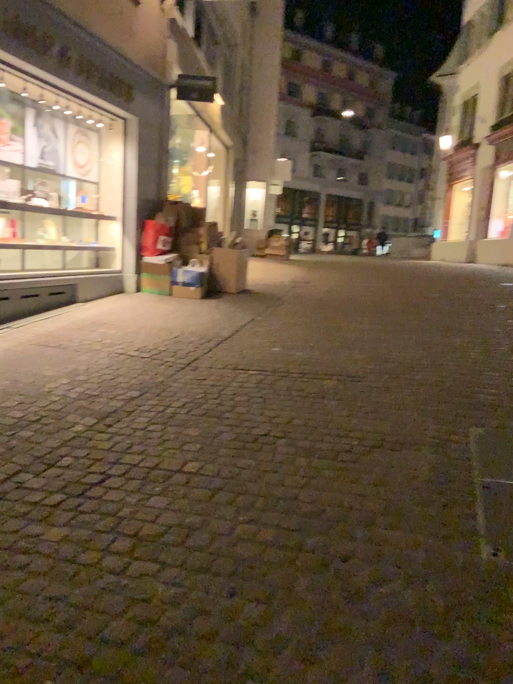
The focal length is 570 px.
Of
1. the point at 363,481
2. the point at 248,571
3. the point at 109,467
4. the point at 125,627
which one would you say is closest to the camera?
the point at 125,627

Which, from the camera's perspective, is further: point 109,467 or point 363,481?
point 109,467

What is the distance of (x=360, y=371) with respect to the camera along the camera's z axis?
168 inches

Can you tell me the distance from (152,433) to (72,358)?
161 centimetres

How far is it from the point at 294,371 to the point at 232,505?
1.95m

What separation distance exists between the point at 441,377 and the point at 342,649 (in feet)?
9.03

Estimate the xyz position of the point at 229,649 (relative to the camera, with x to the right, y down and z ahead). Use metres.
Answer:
(-0.07, 0.91, 1.64)

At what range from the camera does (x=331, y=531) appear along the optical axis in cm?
222

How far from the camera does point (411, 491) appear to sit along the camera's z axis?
2.51 m

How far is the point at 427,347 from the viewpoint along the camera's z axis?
16.0 feet

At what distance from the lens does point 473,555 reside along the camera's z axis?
6.74 ft

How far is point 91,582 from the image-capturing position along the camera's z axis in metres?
1.96

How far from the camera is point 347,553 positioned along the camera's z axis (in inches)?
82.2

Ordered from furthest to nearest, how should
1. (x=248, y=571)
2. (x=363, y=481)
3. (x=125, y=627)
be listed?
1. (x=363, y=481)
2. (x=248, y=571)
3. (x=125, y=627)

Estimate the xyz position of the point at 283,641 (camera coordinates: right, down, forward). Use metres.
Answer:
(0.08, 0.90, 1.67)

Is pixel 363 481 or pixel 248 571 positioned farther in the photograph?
pixel 363 481

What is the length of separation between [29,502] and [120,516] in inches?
17.7

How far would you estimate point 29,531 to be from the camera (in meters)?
2.28

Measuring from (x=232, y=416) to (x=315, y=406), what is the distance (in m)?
0.54

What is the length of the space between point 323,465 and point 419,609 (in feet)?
3.42

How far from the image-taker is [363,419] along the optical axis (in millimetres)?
3346

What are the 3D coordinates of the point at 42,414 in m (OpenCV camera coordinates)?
(-1.29, 0.48, 3.46)
